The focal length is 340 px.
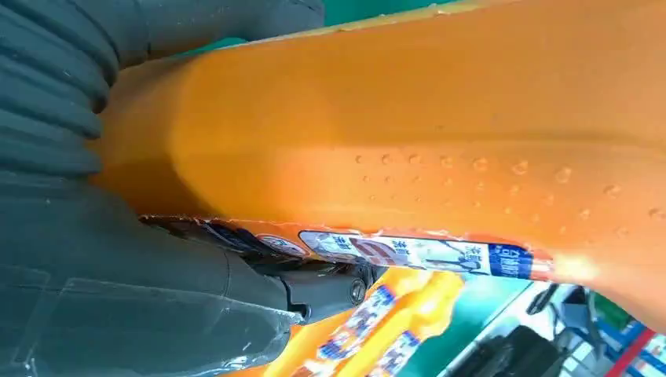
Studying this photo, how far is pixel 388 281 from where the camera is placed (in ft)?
0.983

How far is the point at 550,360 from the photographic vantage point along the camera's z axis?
719 mm

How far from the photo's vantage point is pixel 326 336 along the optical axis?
287mm

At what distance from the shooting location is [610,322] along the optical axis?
192.8 cm
